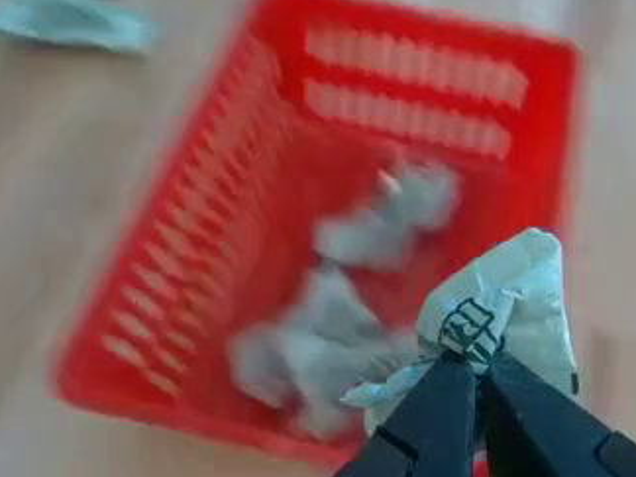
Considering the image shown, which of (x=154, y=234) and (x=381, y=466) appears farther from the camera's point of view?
(x=154, y=234)

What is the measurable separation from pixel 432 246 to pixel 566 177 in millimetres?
63

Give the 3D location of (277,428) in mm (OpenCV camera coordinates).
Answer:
(-12, 58, 197)

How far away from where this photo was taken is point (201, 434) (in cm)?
14.8

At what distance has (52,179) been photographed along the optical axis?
260mm

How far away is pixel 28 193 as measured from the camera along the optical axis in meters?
0.26

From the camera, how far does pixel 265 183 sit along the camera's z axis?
0.24 meters

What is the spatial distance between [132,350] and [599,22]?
9.98 inches

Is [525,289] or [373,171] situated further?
[373,171]

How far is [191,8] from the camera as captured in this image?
30.5cm

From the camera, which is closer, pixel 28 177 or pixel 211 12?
pixel 28 177

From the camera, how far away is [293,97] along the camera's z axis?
0.25 meters

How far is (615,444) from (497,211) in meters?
0.18

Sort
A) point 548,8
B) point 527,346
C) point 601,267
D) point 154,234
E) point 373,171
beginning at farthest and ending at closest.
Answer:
point 548,8 → point 373,171 → point 601,267 → point 154,234 → point 527,346

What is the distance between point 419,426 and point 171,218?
13.1cm

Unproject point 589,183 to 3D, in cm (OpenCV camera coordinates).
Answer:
(11.0, -2.3, 24.7)

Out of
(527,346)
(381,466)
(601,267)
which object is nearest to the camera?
(381,466)

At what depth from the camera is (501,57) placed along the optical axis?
217 mm

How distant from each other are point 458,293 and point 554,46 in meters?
0.13

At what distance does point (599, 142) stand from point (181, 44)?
0.18m

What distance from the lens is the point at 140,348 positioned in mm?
186

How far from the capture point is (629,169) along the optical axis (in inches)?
9.80

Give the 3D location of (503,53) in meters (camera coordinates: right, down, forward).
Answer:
(0.064, -0.063, 0.216)
